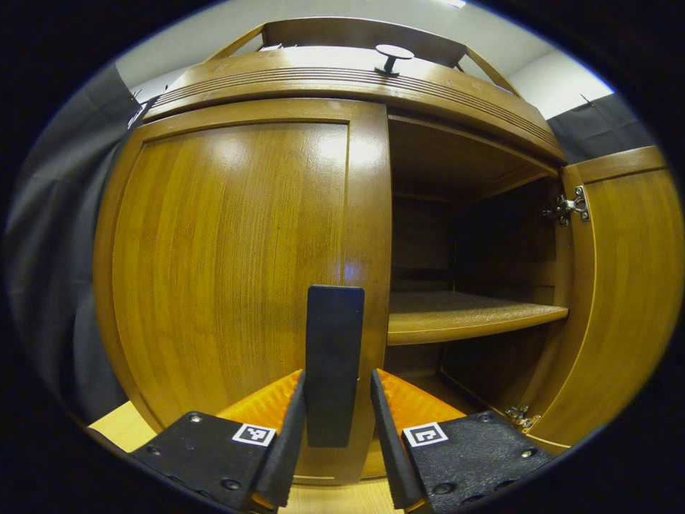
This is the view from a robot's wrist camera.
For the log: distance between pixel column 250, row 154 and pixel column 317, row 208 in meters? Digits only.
0.077
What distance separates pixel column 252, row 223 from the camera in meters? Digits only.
0.153
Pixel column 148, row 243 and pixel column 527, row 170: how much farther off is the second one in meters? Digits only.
0.082
